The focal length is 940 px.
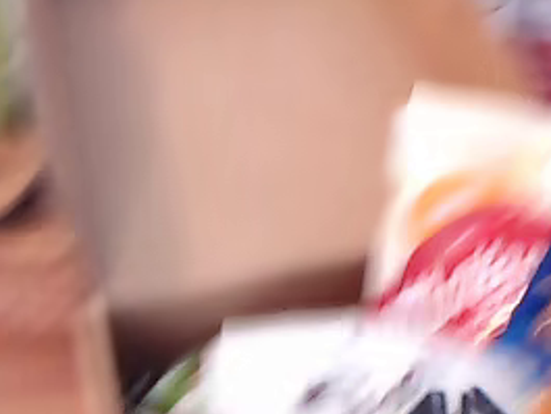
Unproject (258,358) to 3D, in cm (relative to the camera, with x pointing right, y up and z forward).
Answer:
(-0.6, -5.8, 36.3)

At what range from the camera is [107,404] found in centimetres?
33.7

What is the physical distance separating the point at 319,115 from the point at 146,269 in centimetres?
12.7

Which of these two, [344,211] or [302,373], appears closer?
[302,373]

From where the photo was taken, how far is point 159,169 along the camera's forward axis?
46.7 centimetres

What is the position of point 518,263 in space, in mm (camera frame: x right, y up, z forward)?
(101, -24, 383)

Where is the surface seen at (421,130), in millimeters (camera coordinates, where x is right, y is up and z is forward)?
(62, 33, 397)

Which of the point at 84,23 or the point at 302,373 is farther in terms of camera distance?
the point at 84,23

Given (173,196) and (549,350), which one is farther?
(173,196)

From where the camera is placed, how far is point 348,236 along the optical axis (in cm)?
45.0

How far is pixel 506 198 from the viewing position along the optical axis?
397 mm

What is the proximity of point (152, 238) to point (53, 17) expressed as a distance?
0.15m

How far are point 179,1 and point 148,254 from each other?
17.5 cm

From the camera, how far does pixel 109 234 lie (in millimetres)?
442

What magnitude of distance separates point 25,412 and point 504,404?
226 millimetres

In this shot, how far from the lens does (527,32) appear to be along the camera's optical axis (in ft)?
2.20

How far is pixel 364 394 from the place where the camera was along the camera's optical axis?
1.111ft

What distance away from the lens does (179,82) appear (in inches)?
19.87

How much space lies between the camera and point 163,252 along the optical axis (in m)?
0.44

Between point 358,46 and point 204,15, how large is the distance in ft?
0.29
